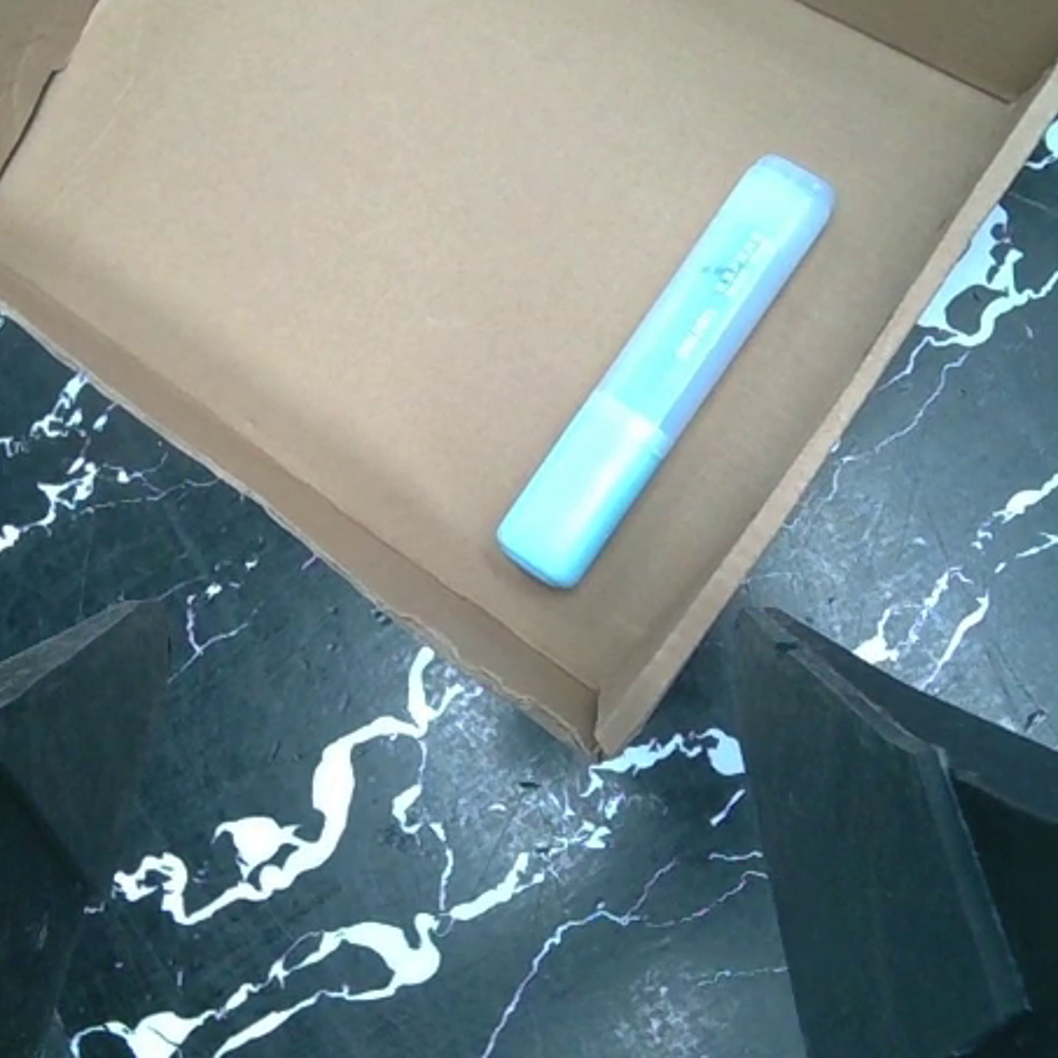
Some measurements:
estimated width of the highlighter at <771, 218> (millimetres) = 22
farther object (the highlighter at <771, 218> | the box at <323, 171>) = box
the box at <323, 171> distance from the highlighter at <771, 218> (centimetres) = 12.6
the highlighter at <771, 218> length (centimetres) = 11.7
